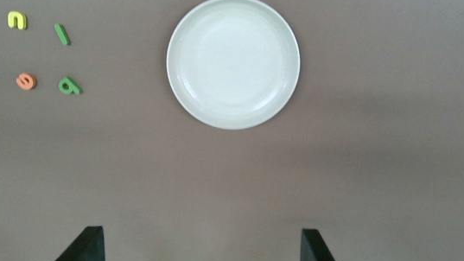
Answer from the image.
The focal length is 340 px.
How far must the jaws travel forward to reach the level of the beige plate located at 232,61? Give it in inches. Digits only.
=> 14.3
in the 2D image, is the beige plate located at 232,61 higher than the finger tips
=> yes
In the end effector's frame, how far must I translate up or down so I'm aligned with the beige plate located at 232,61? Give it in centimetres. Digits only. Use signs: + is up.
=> 9.9
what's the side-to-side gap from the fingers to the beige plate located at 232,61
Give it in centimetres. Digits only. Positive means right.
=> 2.2
